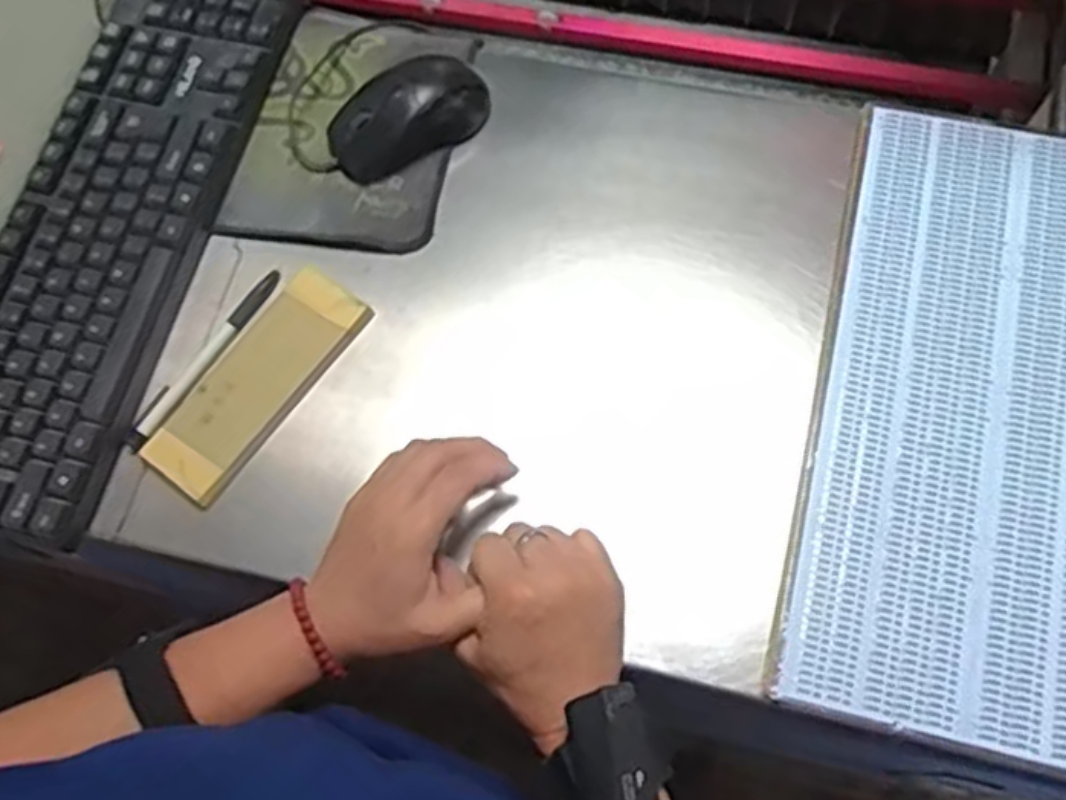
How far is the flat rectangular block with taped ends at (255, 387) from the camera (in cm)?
59.1
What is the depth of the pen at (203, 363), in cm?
60.3
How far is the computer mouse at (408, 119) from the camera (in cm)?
64.8
